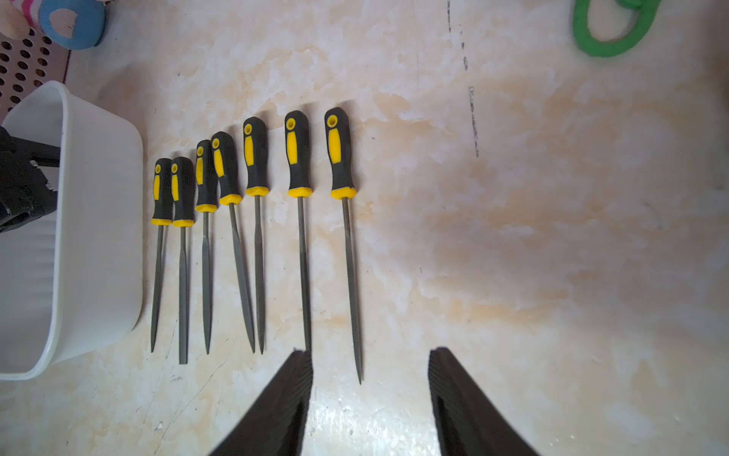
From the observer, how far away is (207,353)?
0.222 m

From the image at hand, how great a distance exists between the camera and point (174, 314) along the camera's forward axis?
242 mm

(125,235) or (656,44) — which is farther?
(125,235)

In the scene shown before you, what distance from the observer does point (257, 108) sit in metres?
0.227

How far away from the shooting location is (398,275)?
166 mm

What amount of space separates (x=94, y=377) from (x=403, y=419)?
0.347 metres

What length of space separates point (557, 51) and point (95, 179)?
1.212 ft

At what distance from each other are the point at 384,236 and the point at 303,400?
104 millimetres

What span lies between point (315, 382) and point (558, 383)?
0.147 m

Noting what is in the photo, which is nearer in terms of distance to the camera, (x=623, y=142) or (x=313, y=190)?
(x=623, y=142)

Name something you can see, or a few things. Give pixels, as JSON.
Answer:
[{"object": "green ring", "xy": [611, 31]}]

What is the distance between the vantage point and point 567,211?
136mm

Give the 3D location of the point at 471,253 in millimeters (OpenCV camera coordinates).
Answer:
(62, 16, 151)

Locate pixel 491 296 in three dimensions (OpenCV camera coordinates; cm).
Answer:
(7.1, 3.8, 14.5)

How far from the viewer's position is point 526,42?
5.94 inches

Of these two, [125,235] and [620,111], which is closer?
[620,111]

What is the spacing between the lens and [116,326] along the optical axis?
0.237 meters

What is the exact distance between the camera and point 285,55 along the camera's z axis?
0.725ft
